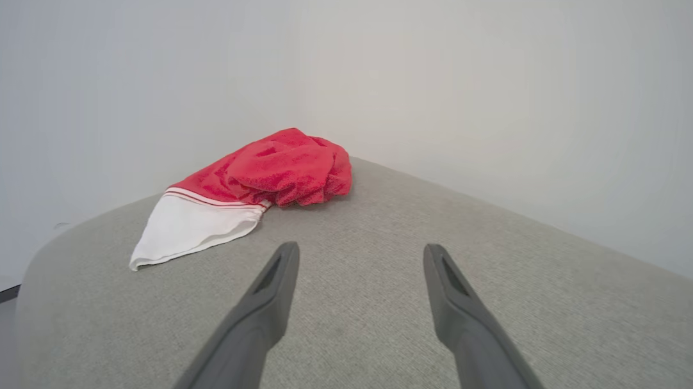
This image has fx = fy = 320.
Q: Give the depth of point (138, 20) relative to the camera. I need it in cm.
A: 74.2 centimetres
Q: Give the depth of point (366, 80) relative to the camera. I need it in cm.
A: 72.9 centimetres
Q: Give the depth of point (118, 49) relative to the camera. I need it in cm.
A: 75.6 centimetres
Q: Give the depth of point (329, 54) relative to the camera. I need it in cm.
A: 78.5 centimetres
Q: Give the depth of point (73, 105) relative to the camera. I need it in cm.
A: 77.4 centimetres
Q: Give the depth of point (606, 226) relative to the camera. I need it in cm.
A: 47.3 centimetres
